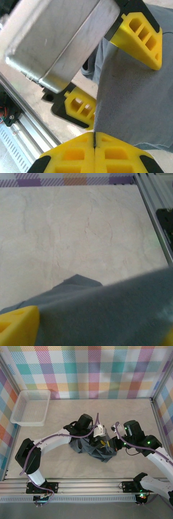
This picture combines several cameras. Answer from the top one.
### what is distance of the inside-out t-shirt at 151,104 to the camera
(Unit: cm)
That's 15 centimetres.

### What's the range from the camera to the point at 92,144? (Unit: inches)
Close to 3 inches.

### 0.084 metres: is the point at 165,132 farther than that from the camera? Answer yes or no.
yes

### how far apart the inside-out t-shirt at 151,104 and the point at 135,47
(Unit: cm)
That's roughly 7 centimetres.

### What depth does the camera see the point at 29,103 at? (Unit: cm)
Depth: 44 centimetres.

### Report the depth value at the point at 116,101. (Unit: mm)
126 millimetres or so.

